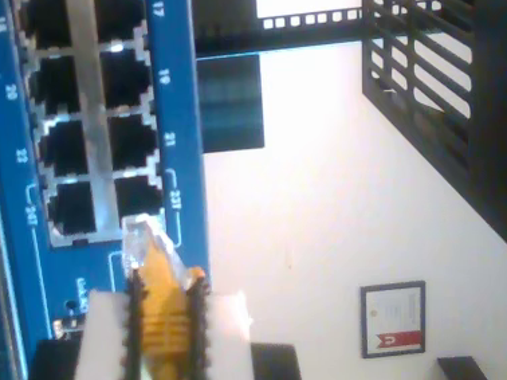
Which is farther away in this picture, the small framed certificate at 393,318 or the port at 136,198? small framed certificate
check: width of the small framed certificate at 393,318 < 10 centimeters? No
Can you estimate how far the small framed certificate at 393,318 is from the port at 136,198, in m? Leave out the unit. 3.879
